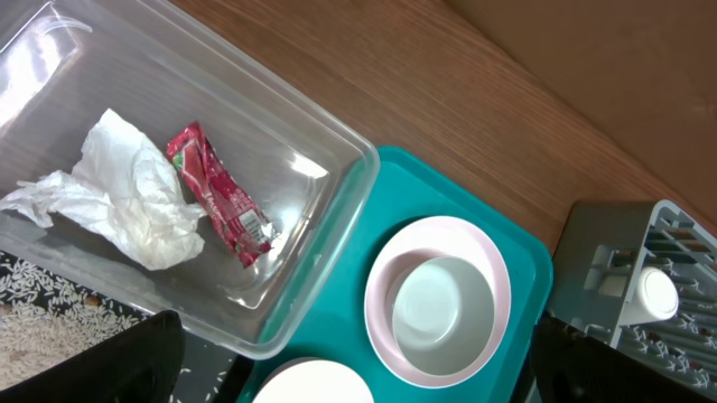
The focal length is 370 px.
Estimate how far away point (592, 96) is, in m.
0.48
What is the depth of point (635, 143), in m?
0.52
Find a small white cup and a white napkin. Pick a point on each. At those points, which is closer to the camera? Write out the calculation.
Small white cup: pixel (444, 309), depth ≈ 42.0 cm
White napkin: pixel (118, 196), depth ≈ 28.5 cm
Comparison: 28.5 < 42.0
Closer to the camera: white napkin
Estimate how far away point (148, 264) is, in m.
0.29
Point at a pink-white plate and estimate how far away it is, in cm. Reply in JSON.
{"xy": [439, 236], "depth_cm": 41.6}
